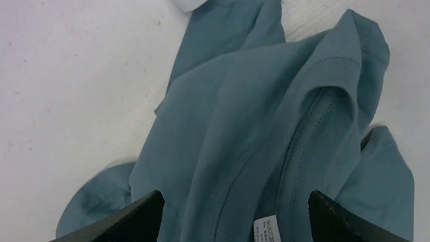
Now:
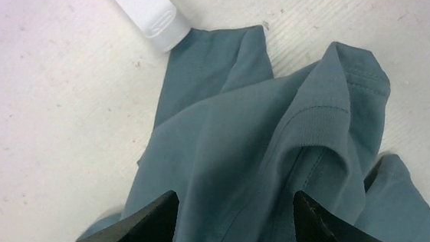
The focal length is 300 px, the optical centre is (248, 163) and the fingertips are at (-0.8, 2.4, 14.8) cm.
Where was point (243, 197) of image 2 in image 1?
[258, 139]
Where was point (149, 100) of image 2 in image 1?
[166, 57]
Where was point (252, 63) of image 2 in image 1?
[269, 28]
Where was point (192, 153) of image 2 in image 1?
[214, 99]
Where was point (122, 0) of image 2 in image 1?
out of view
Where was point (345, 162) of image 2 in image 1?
[355, 107]
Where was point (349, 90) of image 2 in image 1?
[361, 48]
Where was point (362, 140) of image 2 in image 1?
[361, 104]
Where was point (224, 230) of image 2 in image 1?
[238, 168]
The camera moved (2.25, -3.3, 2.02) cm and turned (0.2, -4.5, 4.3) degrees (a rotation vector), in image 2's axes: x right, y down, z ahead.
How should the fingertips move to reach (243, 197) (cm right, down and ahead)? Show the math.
In image 1: (258, 139)
Lens distortion: small
Without the rotation = (258, 139) rotated by (-0.2, 4.5, -4.3) degrees = (280, 138)
Parallax in y = 138 - 197 = -59 px
Pixels from centre = 138 - 163 = -25 px
Depth = (focal length × move down - pixels from centre × move ahead) / parallax = (300 × (-3.3) - (-25) × 2.02) / (-59) = (-990 - (-50.5)) / (-59) = -939.5 / (-59) = 15.9 cm
Right of the camera = (x - centre x) × depth / focal length = (243 - 248) × 15.9 / 300 = -0.3 cm
Down from the camera = (y - centre y) × depth / focal length = (197 - 163) × 15.9 / 300 = 1.8 cm
Offset = (right, down, depth) - fingertips = (-0.3, 1.8, 15.9) - (-0.8, 2.4, 14.8) = (0.5, -0.6, 1.1) cm
Is that point where the fingertips would close? maybe
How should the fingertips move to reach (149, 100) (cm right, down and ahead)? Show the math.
In image 1: (166, 57)
Lens distortion: small
Without the rotation = (166, 57) rotated by (-0.2, 4.5, -4.3) degrees = (183, 66)
Parallax in x = 183 - 149 = 34 px
Pixels from centre = 183 - 248 = -65 px
Depth = (focal length × move right - pixels from centre × move ahead) / parallax = (300 × 2.25 - (-65) × 2.02) / 34 = (675 - (-131.3)) / 34 = 806.3 / 34 = 23.7 cm
Right of the camera = (x - centre x) × depth / focal length = (149 - 248) × 23.7 / 300 = -7.8 cm
Down from the camera = (y - centre y) × depth / focal length = (100 - 163) × 23.7 / 300 = -5.0 cm
Offset = (right, down, depth) - fingertips = (-7.8, -5.0, 23.7) - (-0.8, 2.4, 14.8) = (-7.0, -7.4, 8.9) cm
Is that point where the fingertips would close? no
